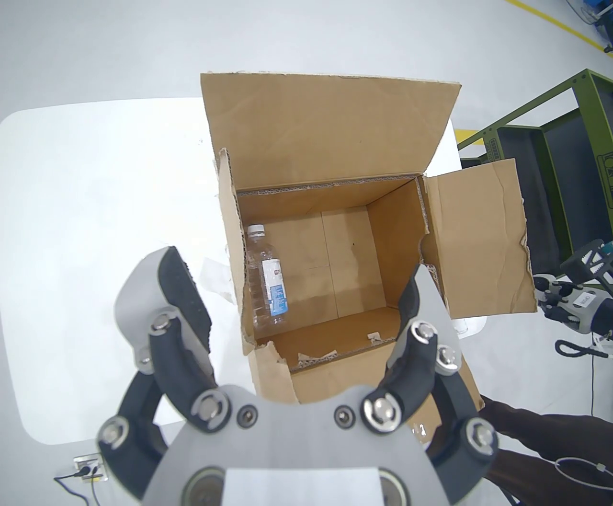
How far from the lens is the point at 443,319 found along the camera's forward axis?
0.092 metres

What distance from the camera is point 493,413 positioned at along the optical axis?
95.7 cm

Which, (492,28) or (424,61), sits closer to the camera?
(424,61)

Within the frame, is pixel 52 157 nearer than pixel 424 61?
Yes

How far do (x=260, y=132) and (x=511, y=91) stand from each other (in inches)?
97.09

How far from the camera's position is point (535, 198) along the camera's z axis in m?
0.926

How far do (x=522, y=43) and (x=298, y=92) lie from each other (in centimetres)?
308.1

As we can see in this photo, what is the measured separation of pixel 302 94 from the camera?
22.1 centimetres

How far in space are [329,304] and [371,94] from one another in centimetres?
35.4

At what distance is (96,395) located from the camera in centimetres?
35.8

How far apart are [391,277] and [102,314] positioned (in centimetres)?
53.3

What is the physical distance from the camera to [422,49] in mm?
1409

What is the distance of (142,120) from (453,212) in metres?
0.562

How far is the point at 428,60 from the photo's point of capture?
1413 millimetres

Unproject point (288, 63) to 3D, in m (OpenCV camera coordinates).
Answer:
(-0.052, -1.005, 1.165)

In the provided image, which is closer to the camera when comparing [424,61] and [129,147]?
[129,147]

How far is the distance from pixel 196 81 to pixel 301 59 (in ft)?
1.874

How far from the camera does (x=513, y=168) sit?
30.9cm

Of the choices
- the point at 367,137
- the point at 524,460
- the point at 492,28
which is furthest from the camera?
the point at 492,28

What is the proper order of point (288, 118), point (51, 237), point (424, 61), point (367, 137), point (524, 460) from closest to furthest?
point (288, 118) < point (367, 137) < point (51, 237) < point (524, 460) < point (424, 61)

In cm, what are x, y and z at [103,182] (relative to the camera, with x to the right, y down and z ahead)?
(-34.2, -12.6, 38.3)

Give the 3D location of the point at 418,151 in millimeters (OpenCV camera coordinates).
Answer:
(167, -143, 311)

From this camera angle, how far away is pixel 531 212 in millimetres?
912
